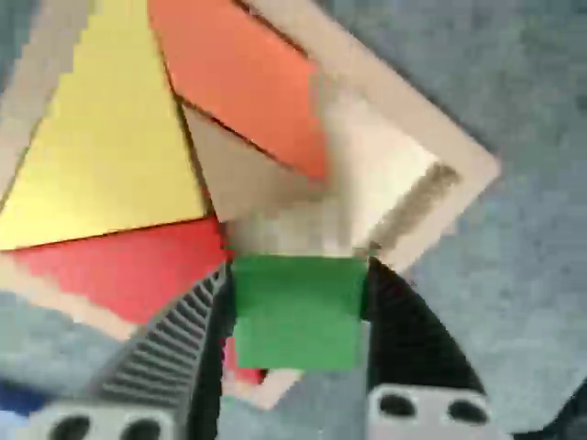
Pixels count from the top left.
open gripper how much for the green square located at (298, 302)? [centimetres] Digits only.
3.6
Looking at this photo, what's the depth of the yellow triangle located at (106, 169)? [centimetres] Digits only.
11.5
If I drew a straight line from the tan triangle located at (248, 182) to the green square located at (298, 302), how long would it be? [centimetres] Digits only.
3.8
